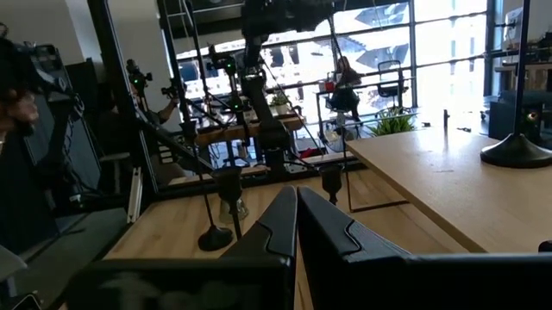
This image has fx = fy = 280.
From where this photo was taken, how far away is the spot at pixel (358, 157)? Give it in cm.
46

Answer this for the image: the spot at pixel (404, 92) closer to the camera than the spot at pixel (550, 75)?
no

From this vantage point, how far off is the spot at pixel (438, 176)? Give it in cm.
32

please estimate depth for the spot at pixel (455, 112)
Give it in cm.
366

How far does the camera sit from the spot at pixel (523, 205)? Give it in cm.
24

